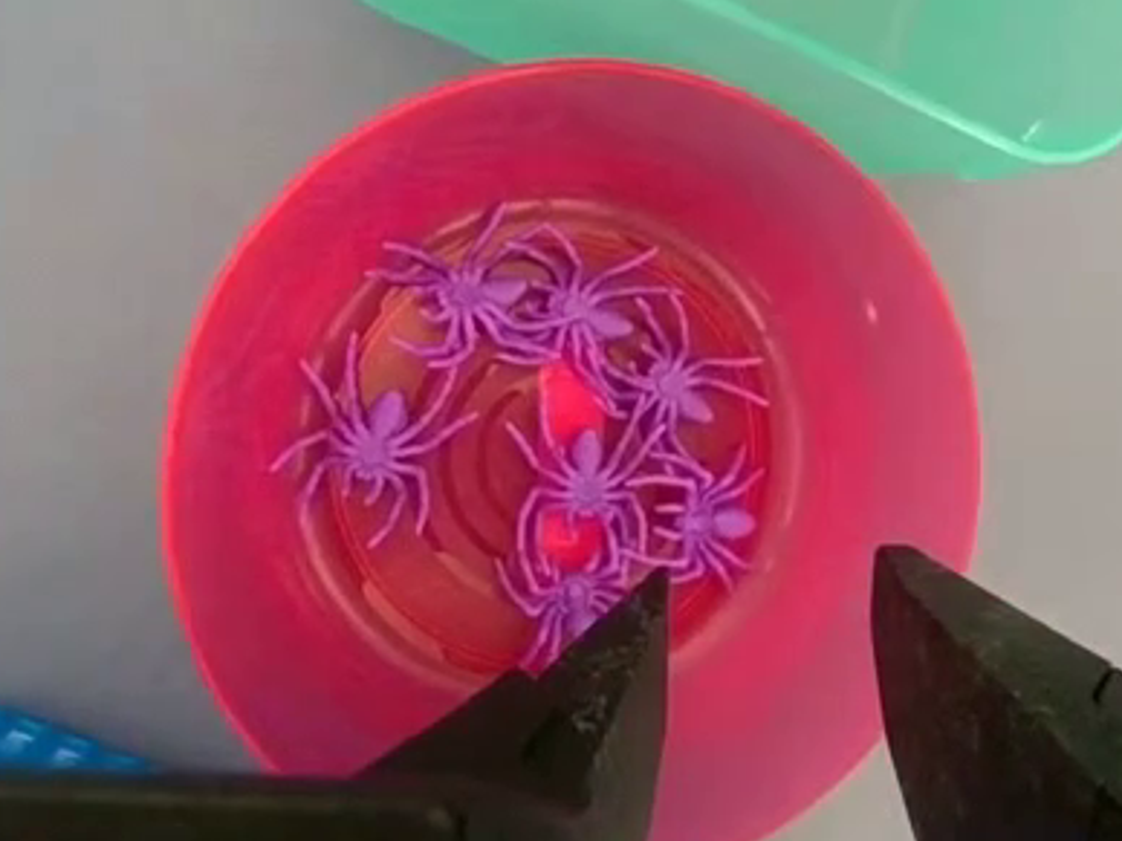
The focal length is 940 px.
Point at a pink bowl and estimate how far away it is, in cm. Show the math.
Position in the image: (250, 397)
Endpoints: (191, 335), (966, 567)
Size in pixels = sqrt((966 - 191)^2 + (567 - 335)^2) = 809 px
Actual size ≈ 11.7 cm
Distance = focal length * actual size / size in pixels = 940 * 11.7 / 809 = 13.6 cm
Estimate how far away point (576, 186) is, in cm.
15.5
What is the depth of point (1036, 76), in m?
0.154
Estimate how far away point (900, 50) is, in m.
0.189
